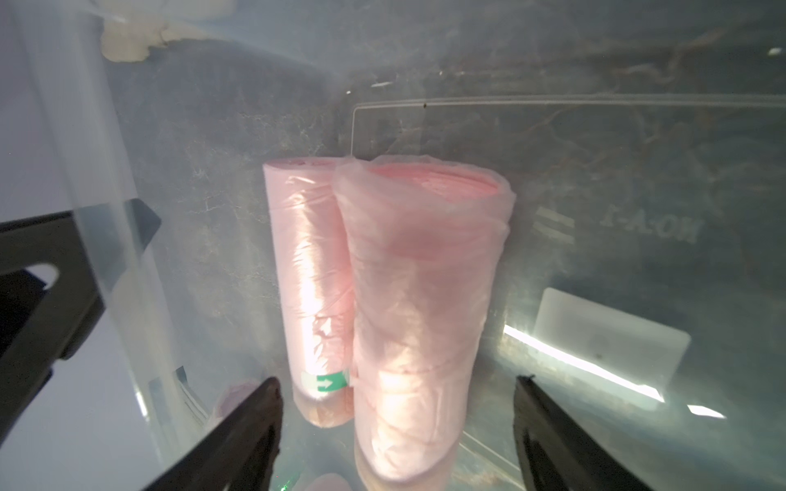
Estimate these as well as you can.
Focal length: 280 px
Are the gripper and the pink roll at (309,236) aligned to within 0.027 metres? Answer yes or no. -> No.
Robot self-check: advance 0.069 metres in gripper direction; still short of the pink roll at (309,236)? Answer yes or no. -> No.
